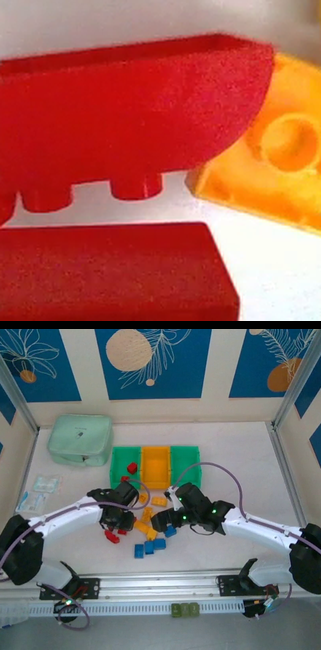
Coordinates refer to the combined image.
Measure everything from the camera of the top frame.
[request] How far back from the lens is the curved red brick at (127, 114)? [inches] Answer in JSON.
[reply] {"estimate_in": 3.9}
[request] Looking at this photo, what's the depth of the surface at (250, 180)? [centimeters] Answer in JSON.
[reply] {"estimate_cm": 13.1}
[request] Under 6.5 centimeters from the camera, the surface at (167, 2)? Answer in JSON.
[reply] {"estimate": false}
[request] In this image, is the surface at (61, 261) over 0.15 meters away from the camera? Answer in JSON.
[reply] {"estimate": false}
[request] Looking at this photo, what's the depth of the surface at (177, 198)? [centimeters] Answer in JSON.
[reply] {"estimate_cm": 13.9}
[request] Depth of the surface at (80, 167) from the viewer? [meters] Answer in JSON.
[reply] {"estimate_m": 0.102}
